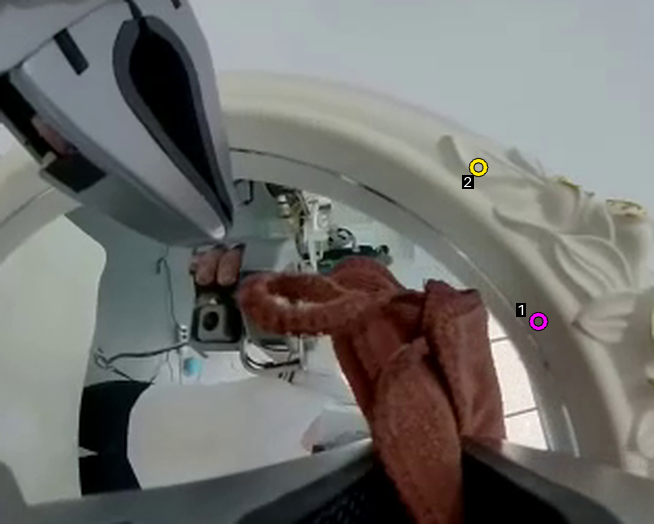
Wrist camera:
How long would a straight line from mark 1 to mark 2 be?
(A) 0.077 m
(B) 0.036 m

(A) 0.077 m

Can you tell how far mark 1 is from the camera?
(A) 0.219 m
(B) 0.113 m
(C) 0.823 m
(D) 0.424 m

(B) 0.113 m

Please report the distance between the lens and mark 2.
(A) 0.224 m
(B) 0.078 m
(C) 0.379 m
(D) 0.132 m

(D) 0.132 m

